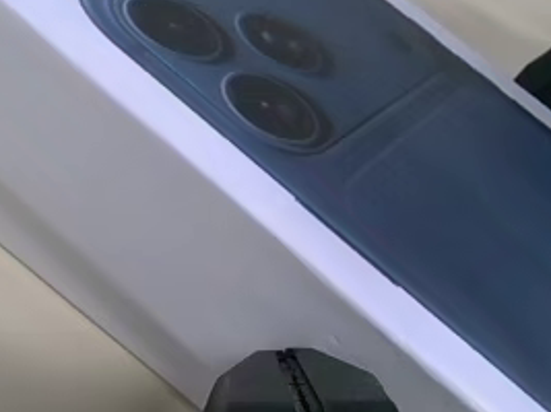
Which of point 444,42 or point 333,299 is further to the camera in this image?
point 444,42

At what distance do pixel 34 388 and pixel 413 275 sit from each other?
0.174ft

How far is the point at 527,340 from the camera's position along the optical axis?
10.5 centimetres

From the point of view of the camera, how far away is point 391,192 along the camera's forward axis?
0.379ft

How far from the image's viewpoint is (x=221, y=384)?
0.286 ft

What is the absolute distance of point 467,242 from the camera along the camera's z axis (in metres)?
0.12

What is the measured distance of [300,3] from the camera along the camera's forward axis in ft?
0.48

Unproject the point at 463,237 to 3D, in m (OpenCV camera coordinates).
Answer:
(0.026, 0.005, 0.116)

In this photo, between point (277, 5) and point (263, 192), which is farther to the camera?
point (277, 5)

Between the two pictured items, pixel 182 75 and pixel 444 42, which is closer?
pixel 182 75

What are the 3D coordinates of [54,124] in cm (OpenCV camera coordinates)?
(-3.0, -1.1, 10.9)

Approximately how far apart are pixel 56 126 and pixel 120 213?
0.01 m

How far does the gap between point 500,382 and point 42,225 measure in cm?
6.7

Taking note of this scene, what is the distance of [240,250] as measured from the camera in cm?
10.0

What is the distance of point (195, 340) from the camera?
11.0 centimetres

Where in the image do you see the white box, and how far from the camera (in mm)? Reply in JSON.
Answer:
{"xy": [67, 252], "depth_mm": 117}

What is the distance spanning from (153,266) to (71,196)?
0.051ft

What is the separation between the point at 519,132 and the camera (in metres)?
0.15
